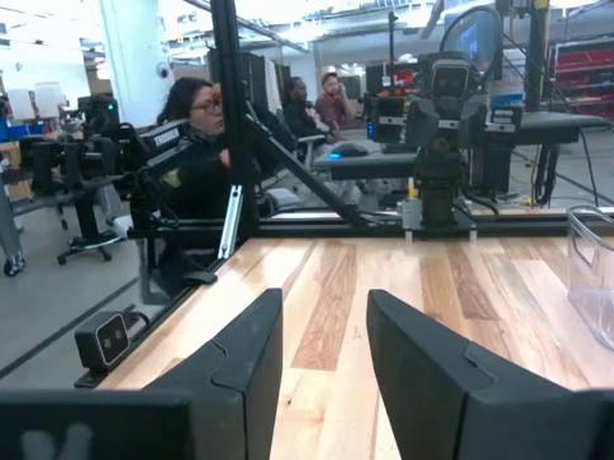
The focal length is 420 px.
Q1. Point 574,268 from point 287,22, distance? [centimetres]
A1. My estimate is 434.2 centimetres.

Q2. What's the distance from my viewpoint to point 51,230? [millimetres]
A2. That's 4246 millimetres.

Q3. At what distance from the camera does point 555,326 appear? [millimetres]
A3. Somewhere near 457 millimetres.

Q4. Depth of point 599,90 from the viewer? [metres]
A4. Its depth is about 4.274 metres.

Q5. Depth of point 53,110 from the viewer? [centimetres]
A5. Looks like 389.0 centimetres.

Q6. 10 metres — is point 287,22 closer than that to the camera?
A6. Yep

